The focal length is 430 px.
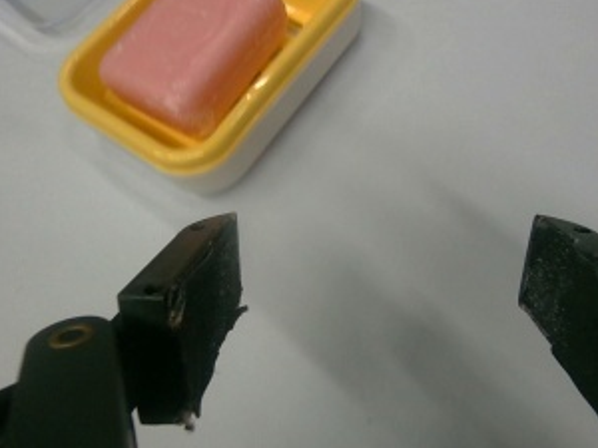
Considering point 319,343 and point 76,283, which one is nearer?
point 319,343

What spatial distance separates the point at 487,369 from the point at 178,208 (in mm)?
150

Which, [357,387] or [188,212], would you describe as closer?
[357,387]

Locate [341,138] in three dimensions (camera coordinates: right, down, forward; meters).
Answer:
(0.021, -0.041, 0.205)

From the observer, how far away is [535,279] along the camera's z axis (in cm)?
9.1

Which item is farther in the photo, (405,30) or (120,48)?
(405,30)

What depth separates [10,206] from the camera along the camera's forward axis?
0.736 feet

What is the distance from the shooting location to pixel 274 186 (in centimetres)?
20.2

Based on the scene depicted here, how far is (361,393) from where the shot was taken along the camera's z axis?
0.537ft

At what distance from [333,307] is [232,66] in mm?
110

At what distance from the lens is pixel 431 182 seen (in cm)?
18.9

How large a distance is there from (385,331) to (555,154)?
0.361 ft

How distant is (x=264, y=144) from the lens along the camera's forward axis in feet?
0.647

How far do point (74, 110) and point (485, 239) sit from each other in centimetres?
18.4

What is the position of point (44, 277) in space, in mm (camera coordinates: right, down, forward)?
(-114, 24, 206)

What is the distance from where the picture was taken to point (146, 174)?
0.217 m

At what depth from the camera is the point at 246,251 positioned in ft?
0.634
